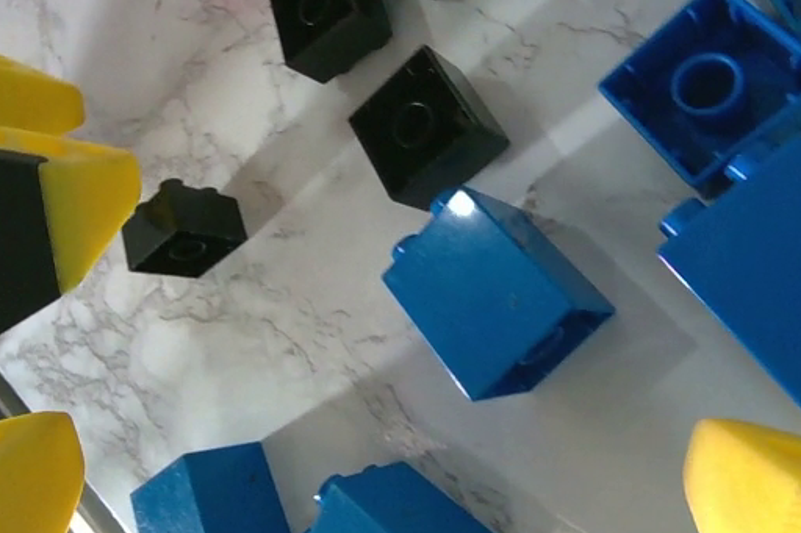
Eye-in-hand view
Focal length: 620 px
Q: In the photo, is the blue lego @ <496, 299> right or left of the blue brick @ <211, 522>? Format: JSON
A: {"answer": "right"}
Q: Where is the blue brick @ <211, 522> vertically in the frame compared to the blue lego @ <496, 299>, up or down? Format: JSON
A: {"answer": "down"}
